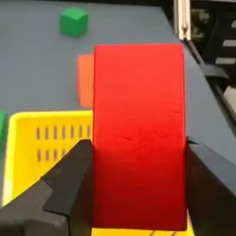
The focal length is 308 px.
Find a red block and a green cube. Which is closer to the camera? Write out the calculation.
Red block: pixel (138, 135), depth ~ 10.8 cm
Green cube: pixel (73, 20), depth ~ 42.6 cm
Depths: 10.8 < 42.6
Closer: red block
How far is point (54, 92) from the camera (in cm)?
35.4
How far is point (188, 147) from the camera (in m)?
0.096
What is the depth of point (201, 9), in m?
0.569
